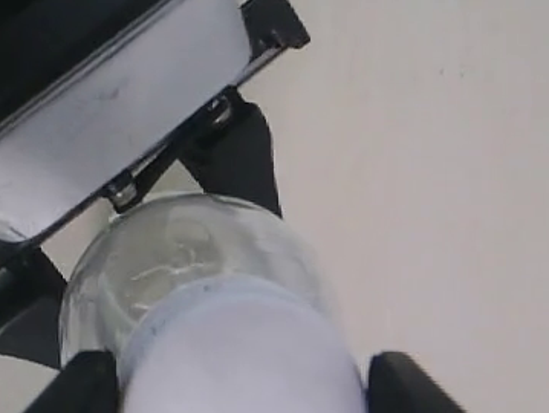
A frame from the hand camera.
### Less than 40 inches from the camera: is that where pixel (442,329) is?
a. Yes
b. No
a

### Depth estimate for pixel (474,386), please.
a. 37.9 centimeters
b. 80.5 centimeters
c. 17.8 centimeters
a

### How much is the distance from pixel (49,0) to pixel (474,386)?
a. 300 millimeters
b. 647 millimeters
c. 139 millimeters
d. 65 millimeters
a

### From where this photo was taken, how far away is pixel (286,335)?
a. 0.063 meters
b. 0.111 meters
b

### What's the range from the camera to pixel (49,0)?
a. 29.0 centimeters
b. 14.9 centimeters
b

